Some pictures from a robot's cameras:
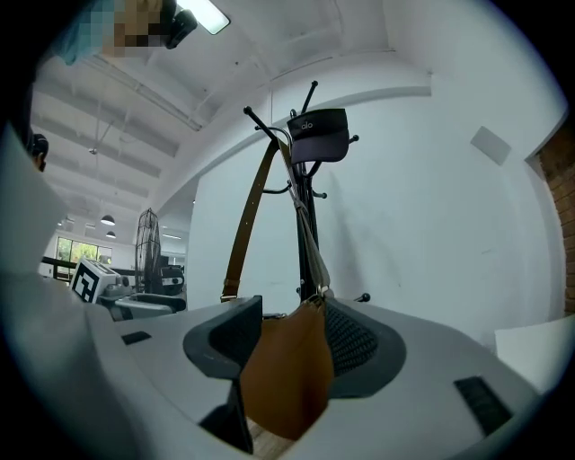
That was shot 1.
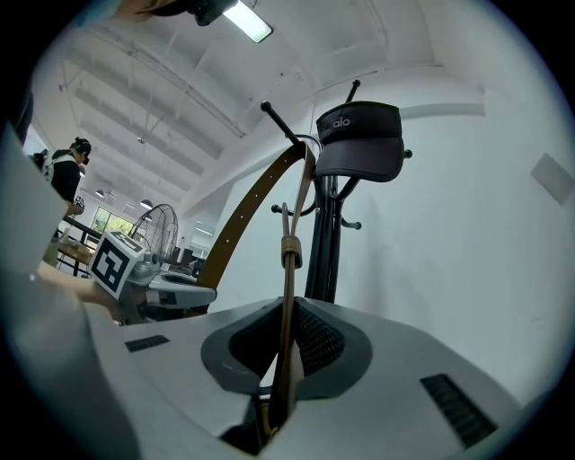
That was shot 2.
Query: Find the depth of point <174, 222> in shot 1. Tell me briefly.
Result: Roughly 2.430 m.
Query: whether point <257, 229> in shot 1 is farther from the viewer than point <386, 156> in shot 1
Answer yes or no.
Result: Yes.
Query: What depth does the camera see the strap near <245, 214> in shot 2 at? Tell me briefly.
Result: That's 0.213 m.
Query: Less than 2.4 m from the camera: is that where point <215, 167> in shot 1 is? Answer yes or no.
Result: Yes.
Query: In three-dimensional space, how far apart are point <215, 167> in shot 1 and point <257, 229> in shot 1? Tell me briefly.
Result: Estimated: 0.950 m.
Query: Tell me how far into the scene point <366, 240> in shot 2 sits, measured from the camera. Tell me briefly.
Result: 0.455 m or so.
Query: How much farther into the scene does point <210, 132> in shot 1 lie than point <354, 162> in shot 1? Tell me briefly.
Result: Approximately 0.865 m.
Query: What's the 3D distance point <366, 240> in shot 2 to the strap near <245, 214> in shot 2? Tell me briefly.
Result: Somewhere around 0.432 m.
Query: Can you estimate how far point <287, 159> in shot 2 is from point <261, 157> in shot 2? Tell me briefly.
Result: Estimated: 1.126 m.
